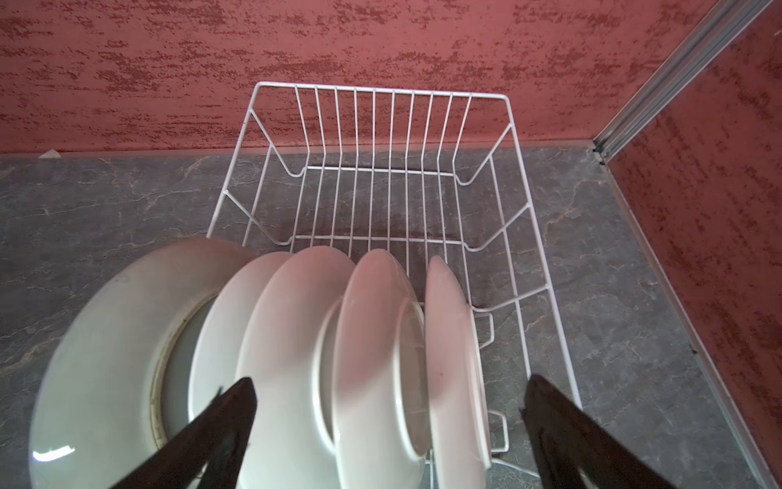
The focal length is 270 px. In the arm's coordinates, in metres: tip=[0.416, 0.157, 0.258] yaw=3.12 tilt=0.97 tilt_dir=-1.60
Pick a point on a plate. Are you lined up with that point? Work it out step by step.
Plate: at (381, 415)
Going straight down, the gripper lands at: (387, 399)
Error right in the image ≈ -0.004 m
Error up in the image ≈ -0.008 m
Image right, in the arm's axes = (cos(yaw), sin(yaw)) = (cos(3.12), sin(3.12)) = (-1.000, 0.022)
Image up, in the arm's axes = (-sin(yaw), cos(yaw)) = (-0.022, -1.000)
Move = error right × image right + error up × image up = -0.004 × (-1.000, 0.022) + (-0.008) × (-0.022, -1.000) = (0.004, 0.008) m
Target = tip + move = (0.416, 0.157) + (0.004, 0.008) = (0.420, 0.165) m
Length of the move = √(0.004² + 0.008²) = 0.009 m
Lined up (within 0.02 m)? 0.009 < 0.02, so yes
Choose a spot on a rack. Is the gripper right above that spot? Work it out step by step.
Rack: at (414, 167)
Going straight down, the gripper lands at: (387, 399)
Error right in the image ≈ 0.042 m
Error up in the image ≈ 0.314 m
Image right, in the arm's axes = (cos(yaw), sin(yaw)) = (cos(3.12), sin(3.12)) = (-1.000, 0.022)
Image up, in the arm's axes = (-sin(yaw), cos(yaw)) = (-0.022, -1.000)
Move = error right × image right + error up × image up = 0.042 × (-1.000, 0.022) + 0.314 × (-0.022, -1.000) = (-0.049, -0.313) m
Target = tip + move = (0.416, 0.157) + (-0.049, -0.313) = (0.367, -0.156) m
Length of the move = √((-0.049)² + (-0.313)²) = 0.317 m
Lined up (within 0.02 m)? 0.317 ≥ 0.02, so no
